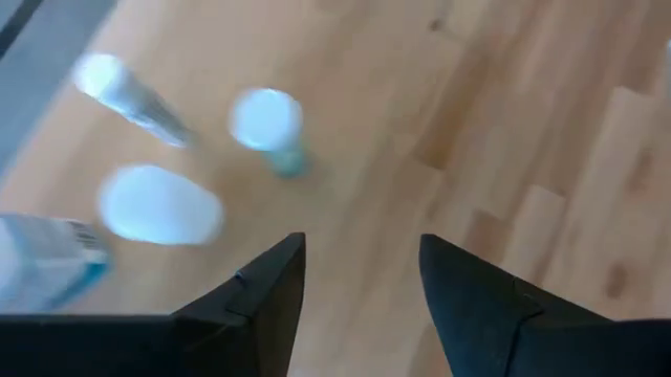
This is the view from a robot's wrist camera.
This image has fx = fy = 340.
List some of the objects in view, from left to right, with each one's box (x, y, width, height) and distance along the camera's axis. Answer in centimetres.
- white bottle: [0, 214, 109, 99]; 14.9 cm
- small bottle with white cap: [73, 53, 117, 95]; 13.7 cm
- white bottle: [99, 164, 125, 81]; 13.6 cm
- small bottle with white cap: [230, 88, 77, 89]; 14.4 cm

